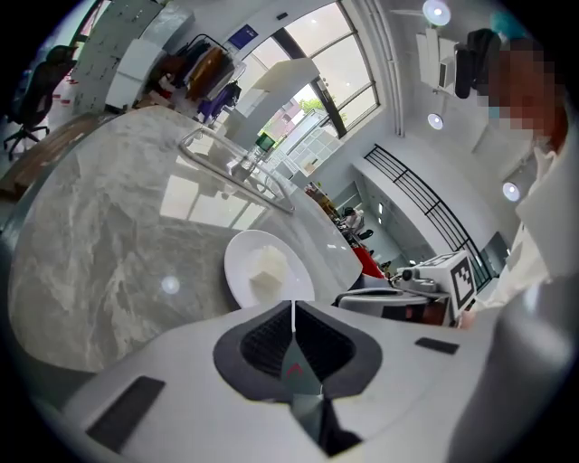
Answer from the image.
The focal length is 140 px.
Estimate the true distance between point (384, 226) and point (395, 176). 10.3 ft.
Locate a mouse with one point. Not in the image.
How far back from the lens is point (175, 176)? 0.5 ft.
